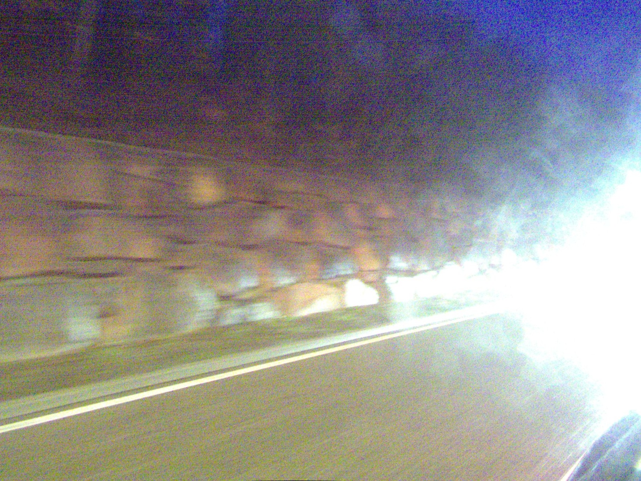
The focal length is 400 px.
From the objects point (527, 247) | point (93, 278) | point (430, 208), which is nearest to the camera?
point (93, 278)

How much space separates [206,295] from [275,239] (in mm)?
1592

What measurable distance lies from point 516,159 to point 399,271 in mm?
16947

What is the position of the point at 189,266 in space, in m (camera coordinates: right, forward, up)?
(-1.87, 5.56, -0.35)

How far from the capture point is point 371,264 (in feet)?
26.8

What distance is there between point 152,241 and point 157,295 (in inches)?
27.4

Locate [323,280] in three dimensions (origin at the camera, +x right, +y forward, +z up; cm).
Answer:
(6, 733, -71)

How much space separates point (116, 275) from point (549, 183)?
2636 cm

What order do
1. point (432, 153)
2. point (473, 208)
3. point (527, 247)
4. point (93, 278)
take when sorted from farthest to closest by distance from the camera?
1. point (432, 153)
2. point (527, 247)
3. point (473, 208)
4. point (93, 278)

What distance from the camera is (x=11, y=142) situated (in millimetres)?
4181

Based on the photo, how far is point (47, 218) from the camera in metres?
4.40

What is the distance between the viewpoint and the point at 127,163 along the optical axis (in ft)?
16.8

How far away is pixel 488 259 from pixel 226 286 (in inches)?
335

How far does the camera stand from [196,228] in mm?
5636

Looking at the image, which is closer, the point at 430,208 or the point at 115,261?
the point at 115,261

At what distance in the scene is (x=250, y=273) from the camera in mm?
6151

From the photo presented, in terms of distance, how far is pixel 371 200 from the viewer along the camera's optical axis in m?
8.49

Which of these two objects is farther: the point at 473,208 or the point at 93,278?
the point at 473,208

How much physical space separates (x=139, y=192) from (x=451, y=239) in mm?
7967

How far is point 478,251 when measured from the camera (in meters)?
11.3

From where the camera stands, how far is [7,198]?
4151 mm

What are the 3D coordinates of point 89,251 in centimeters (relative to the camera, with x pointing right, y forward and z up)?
(-281, 467, -12)

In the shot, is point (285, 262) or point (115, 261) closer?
point (115, 261)
